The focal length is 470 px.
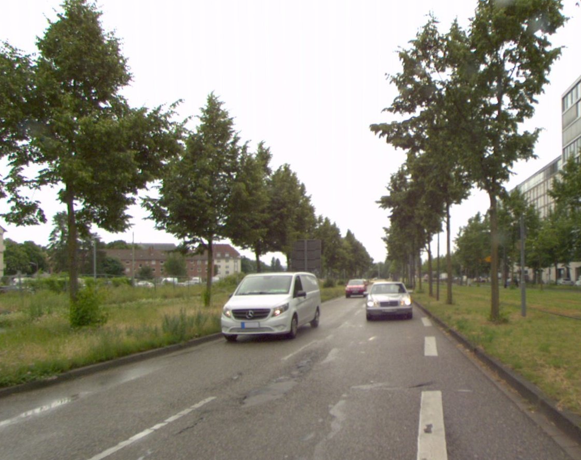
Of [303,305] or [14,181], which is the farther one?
[14,181]

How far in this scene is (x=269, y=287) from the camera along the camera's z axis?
14683 mm

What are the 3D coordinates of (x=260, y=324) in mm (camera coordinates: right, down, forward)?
(-647, 2416, 12239)

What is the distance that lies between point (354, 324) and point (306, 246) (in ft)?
72.5

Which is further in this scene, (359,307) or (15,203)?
(359,307)

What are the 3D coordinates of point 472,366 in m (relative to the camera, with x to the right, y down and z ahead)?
(3.49, 2.58, 8.33)

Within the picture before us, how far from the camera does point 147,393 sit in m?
7.76

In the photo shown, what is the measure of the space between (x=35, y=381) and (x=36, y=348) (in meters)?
3.19

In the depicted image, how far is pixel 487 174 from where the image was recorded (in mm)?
14582

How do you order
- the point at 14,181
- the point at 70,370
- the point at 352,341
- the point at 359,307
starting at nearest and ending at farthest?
the point at 70,370, the point at 352,341, the point at 14,181, the point at 359,307

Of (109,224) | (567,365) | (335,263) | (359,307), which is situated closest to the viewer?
(567,365)

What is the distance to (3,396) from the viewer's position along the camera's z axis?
24.8 ft

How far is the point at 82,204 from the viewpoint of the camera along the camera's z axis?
52.0 feet

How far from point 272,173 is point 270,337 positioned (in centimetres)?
2428

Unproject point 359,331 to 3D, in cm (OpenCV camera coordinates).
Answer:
(230, 325, 1488)

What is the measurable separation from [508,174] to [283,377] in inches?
431

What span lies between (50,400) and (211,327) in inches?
279

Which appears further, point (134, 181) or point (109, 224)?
point (109, 224)

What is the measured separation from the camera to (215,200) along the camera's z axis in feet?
86.0

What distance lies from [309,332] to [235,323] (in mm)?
3297

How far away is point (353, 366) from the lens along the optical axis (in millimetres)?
8884

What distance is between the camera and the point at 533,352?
8616 millimetres

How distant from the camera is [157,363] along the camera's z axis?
1083 centimetres
